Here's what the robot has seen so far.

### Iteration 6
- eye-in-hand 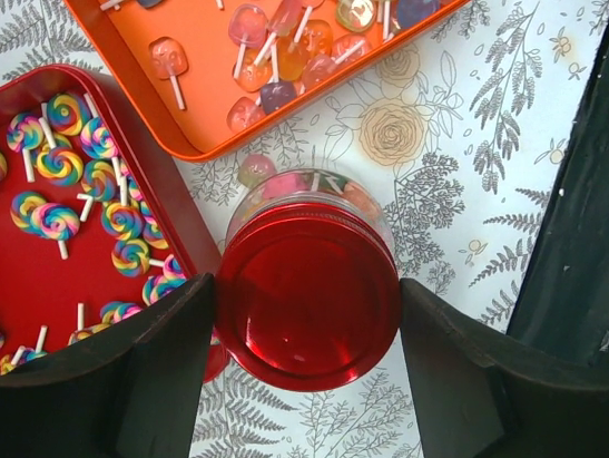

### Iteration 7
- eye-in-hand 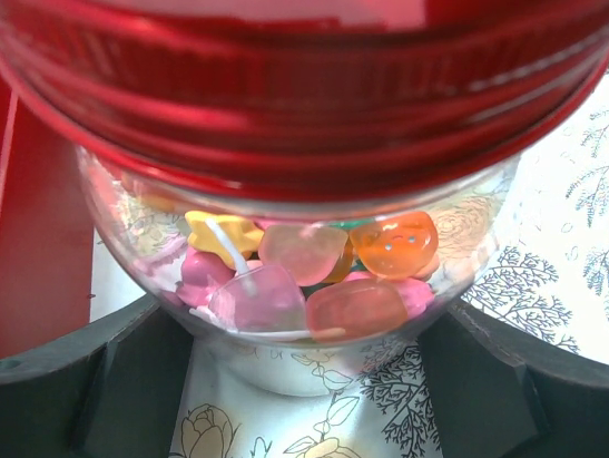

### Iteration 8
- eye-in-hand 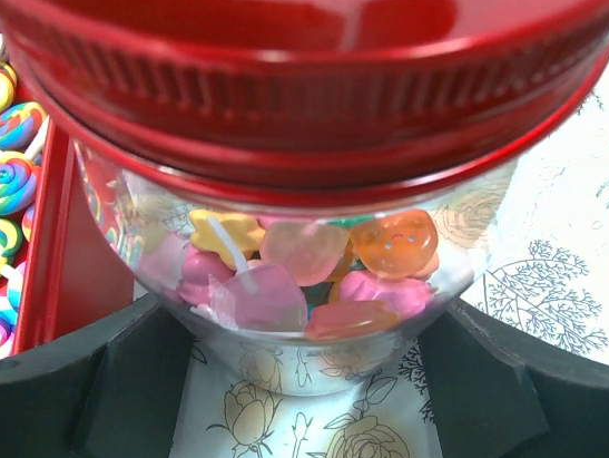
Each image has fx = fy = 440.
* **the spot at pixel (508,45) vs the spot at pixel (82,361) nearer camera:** spot at pixel (508,45)
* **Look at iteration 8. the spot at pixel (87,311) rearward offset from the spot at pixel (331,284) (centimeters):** 5
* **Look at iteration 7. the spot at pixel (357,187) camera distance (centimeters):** 5
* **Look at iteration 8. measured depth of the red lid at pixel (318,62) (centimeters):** 4
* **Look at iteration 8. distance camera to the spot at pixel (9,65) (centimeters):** 19
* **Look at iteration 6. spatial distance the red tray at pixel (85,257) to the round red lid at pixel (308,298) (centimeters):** 21
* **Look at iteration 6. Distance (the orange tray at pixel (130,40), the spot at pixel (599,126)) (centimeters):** 29
